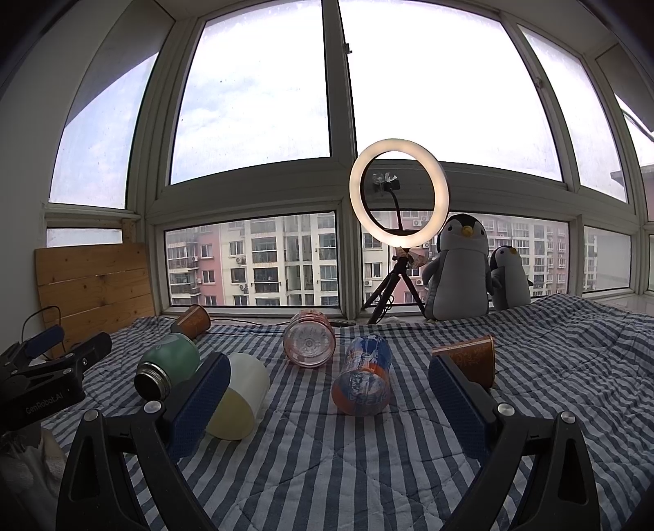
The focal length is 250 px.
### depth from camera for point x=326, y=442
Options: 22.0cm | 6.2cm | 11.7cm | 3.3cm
22.0cm

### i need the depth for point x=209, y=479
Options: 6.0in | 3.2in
6.0in

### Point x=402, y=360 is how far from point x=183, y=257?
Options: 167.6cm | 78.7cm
78.7cm

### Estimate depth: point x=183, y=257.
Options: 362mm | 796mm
796mm

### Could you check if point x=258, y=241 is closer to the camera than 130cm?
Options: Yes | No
Yes

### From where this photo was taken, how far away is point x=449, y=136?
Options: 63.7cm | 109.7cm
63.7cm

